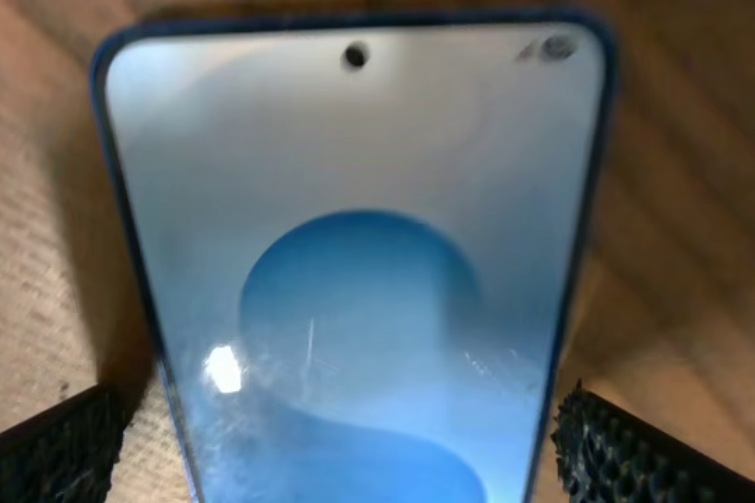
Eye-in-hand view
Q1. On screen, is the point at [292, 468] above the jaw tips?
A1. no

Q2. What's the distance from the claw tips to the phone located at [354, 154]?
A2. 0.054 m

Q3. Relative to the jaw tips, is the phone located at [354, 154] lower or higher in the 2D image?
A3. higher

